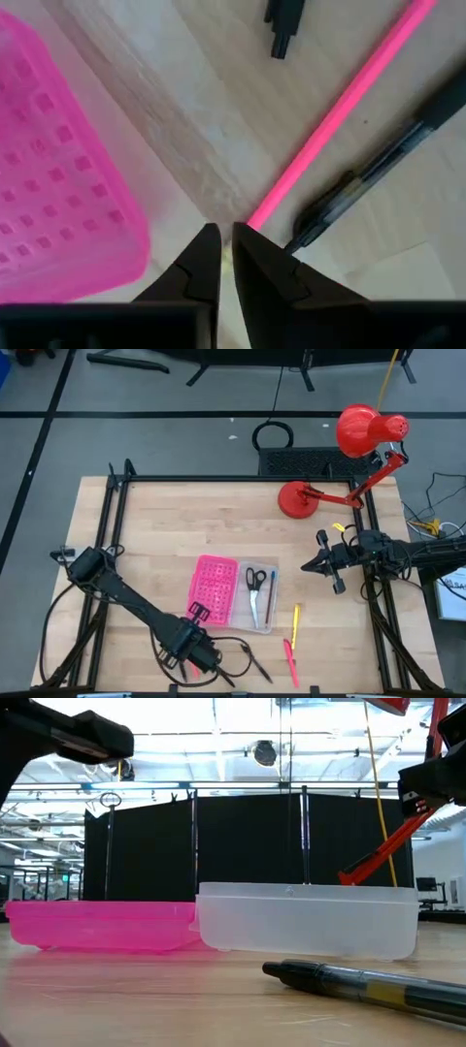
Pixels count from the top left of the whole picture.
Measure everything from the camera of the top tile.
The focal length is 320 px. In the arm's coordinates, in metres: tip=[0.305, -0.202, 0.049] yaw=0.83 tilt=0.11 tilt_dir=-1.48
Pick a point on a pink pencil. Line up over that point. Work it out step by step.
Pink pencil: pixel (337, 114)
Where the gripper would land: (222, 173)
Offset right in the picture ≈ 0.049 m
Offset up in the picture ≈ 0.031 m
Picture right, in the arm's axes = (cos(yaw), sin(yaw)) = (cos(0.83), sin(0.83)) = (0.675, 0.738)
Picture up, in the arm's axes = (-sin(yaw), cos(yaw)) = (-0.738, 0.675)
Move = offset right · picture right + offset up · picture up = 0.049 · (0.675, 0.738) + 0.031 · (-0.738, 0.675) = (0.010, 0.057) m
Target = tip + move = (0.305, -0.202) + (0.010, 0.057) = (0.315, -0.145) m
Length of the move = √(0.010² + 0.057²) = 0.058 m
Lined up before moving (within 0.02 m)? 0.058 ≥ 0.02, so no
